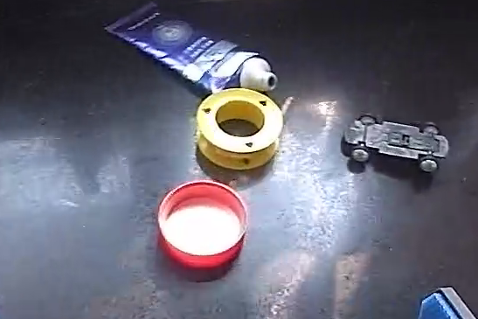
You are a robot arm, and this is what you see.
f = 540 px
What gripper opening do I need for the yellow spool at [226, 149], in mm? 55 mm.
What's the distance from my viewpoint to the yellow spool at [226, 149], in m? 0.336 m.
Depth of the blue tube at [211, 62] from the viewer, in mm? 395 mm.
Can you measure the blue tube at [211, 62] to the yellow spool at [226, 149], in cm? 8.8 cm.
